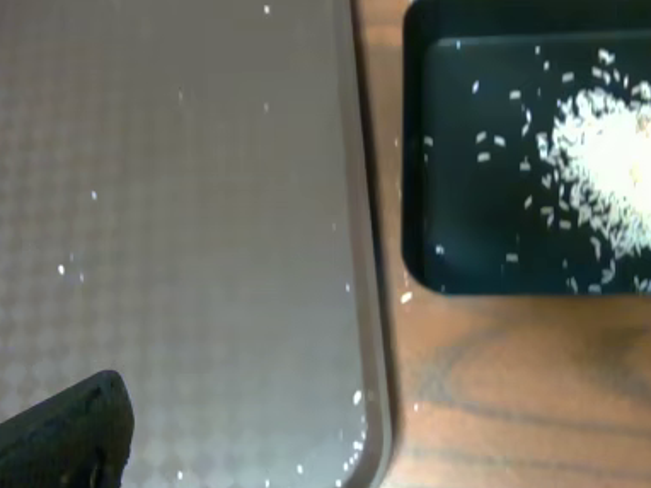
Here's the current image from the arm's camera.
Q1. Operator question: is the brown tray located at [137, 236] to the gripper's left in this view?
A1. Yes.

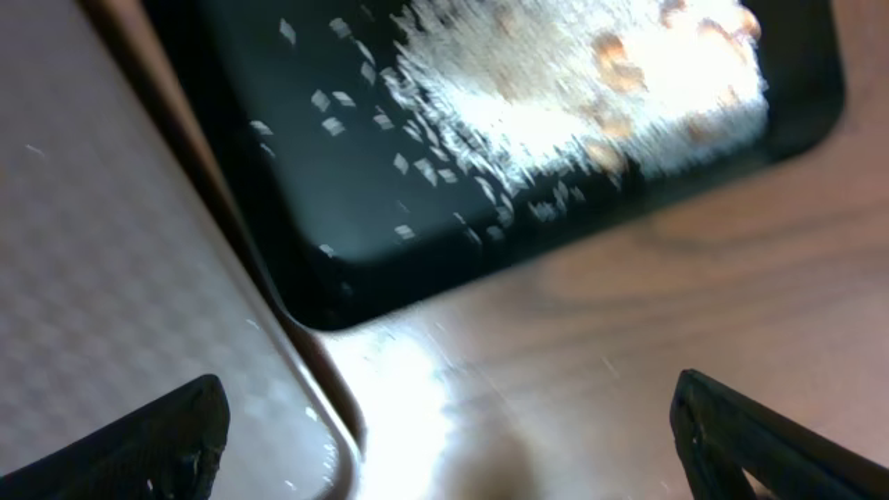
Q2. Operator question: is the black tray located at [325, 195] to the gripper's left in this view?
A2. Yes.

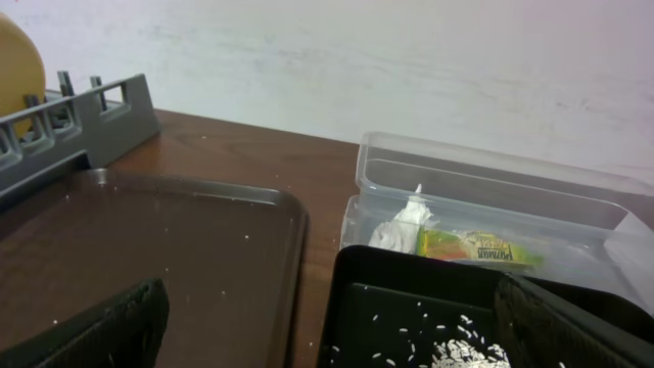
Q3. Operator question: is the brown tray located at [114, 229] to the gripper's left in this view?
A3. Yes.

